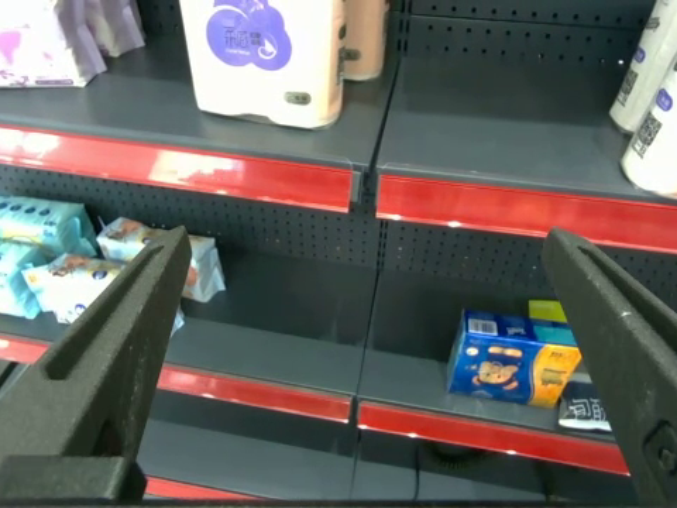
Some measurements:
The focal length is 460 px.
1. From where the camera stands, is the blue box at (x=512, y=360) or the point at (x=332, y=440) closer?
The blue box at (x=512, y=360) is nearer the lens.
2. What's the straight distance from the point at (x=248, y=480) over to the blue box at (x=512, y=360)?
23.4 inches
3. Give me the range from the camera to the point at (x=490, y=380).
Somewhere near 25.5 inches.
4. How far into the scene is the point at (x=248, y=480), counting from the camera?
It's roughly 36.0 inches from the lens.
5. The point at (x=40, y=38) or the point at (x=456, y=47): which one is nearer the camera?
The point at (x=40, y=38), I think.
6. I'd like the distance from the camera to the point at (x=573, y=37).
I'd estimate 22.3 inches.
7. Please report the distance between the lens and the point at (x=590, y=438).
Looks like 24.8 inches.
